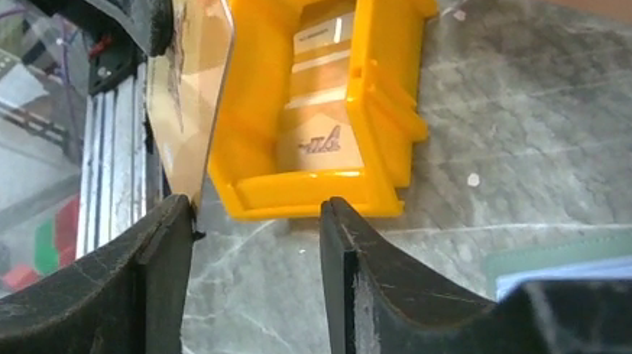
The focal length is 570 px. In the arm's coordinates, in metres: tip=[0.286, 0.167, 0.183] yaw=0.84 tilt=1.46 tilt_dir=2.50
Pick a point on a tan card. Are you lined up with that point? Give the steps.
Tan card: at (184, 77)
Where the gripper would land if lowered straight down: (265, 203)
Error right in the image ≈ 0.005 m (measured parallel to the ground, though from here the point appears left of the landing spot)
Error up in the image ≈ 0.017 m
Image right, in the arm's axes = (cos(yaw), sin(yaw)) = (cos(0.84), sin(0.84)) = (0.667, 0.745)
Image up, in the arm's axes = (-sin(yaw), cos(yaw)) = (-0.745, 0.667)
Move = error right × image right + error up × image up = 0.005 × (0.667, 0.745) + 0.017 × (-0.745, 0.667) = (-0.009, 0.015) m
Goal = tip + move = (0.286, 0.167) + (-0.009, 0.015) = (0.277, 0.182) m
Length of the move = √((-0.009)² + 0.015²) = 0.017 m
Lined up (within 0.02 m)? 0.017 < 0.02, so yes
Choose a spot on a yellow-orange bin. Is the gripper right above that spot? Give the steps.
Yellow-orange bin: at (331, 2)
Where the gripper would land if lowered straight down: (265, 203)
Error right in the image ≈ -0.064 m (measured parallel to the ground, though from here the point appears right of the landing spot)
Error up in the image ≈ 0.232 m
Image right, in the arm's axes = (cos(yaw), sin(yaw)) = (cos(0.84), sin(0.84)) = (0.667, 0.745)
Image up, in the arm's axes = (-sin(yaw), cos(yaw)) = (-0.745, 0.667)
Move = error right × image right + error up × image up = -0.064 × (0.667, 0.745) + 0.232 × (-0.745, 0.667) = (-0.216, 0.107) m
Goal = tip + move = (0.286, 0.167) + (-0.216, 0.107) = (0.070, 0.274) m
Length of the move = √((-0.216)² + 0.107²) = 0.241 m
Lined up (within 0.02 m)? 0.241 ≥ 0.02, so no
